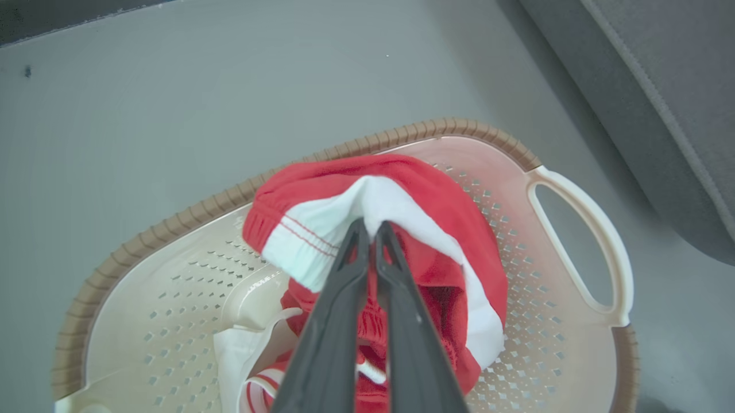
camera to the spot at (219,175) longer than camera to the spot at (140,323)? Reply YES or NO. -> YES.
Where in the image do you see a looped handle, and how far from the camera (in centimeters)? -> (600,235), 17 centimeters
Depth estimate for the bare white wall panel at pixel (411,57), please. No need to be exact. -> Bare white wall panel not visible.
